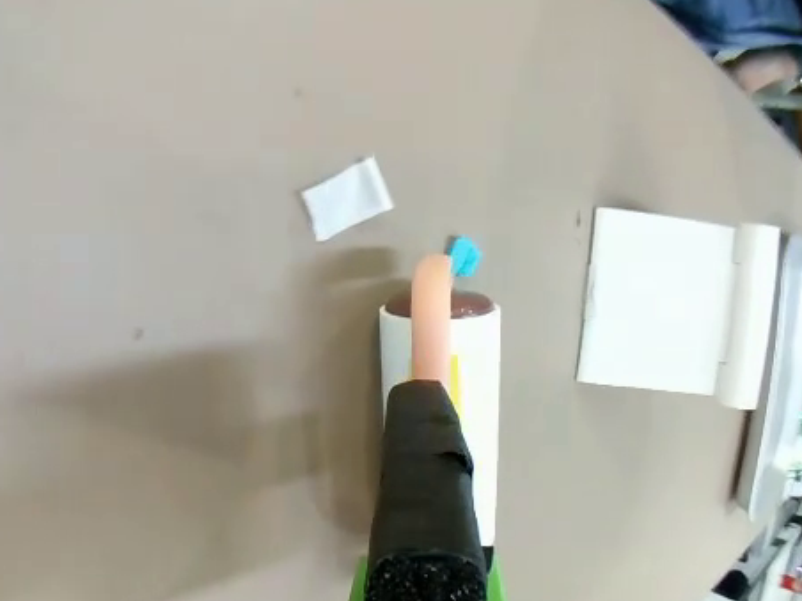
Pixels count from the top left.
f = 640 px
Looking at the picture, what's the actual width of the pale scrap, in centimeters? Round it. Number only. 2
How far is the pale scrap from me, looking through this camera, in centimeters? Round it. Number only. 23
